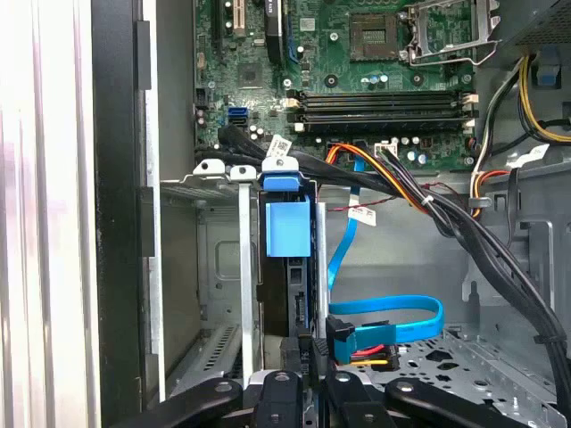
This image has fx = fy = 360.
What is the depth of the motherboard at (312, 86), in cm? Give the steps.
True span: about 24.9 cm
Edges: (196, 86), (472, 86)
Span in pixels = 472 - 196 = 276 px
Depth = focal length * true span / span in pixels = 360 * 24.9 / 276 = 32.5 cm
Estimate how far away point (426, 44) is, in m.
0.315
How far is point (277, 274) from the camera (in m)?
0.160
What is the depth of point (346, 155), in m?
0.298
